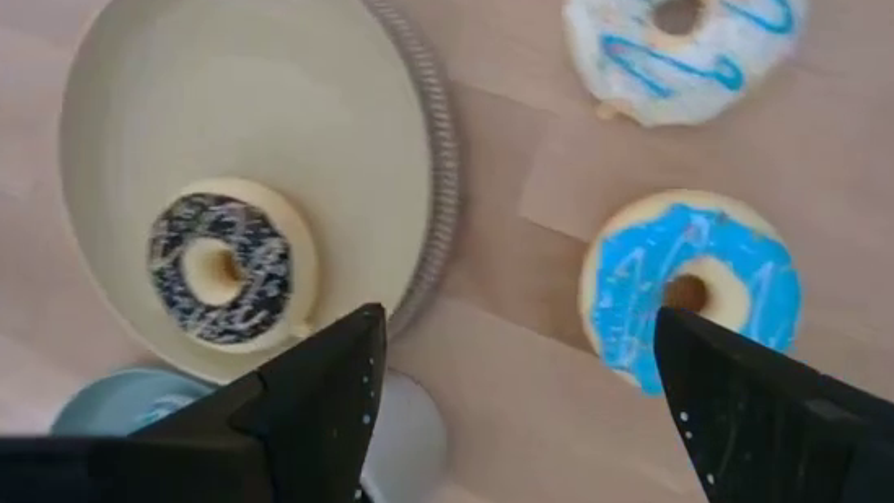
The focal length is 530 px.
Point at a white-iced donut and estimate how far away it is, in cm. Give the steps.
Pixel: (661, 77)
Endpoints: (569, 41), (795, 41)
Size in pixels = 795 − 569 = 226 px
Actual size ≈ 7.7 cm
Distance = focal length × actual size / size in pixels = 530 × 7.7 / 226 = 18.1 cm
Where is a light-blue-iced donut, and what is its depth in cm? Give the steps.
Pixel: (686, 235)
Endpoints: (583, 319), (785, 250)
Size in pixels = √((785 − 583)² + (319 − 250)²) = 213 px
Actual size ≈ 7.7 cm
Distance = focal length × actual size / size in pixels = 530 × 7.7 / 213 = 19.2 cm
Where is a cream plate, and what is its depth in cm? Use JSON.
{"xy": [241, 77], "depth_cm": 25.7}
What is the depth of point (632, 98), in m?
0.195
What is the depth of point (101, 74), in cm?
25.7
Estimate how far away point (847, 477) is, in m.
0.060
